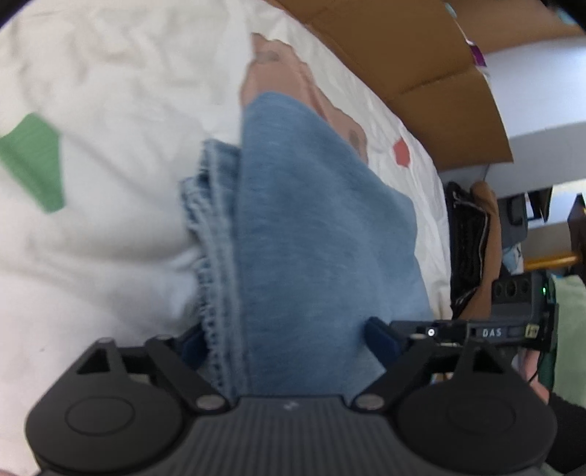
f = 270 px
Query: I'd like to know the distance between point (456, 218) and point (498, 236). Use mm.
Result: 107 millimetres
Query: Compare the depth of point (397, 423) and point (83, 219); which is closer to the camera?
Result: point (397, 423)
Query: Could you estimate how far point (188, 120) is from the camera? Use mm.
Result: 147 millimetres
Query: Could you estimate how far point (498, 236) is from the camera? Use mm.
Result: 427 millimetres
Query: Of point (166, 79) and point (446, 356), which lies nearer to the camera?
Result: point (446, 356)
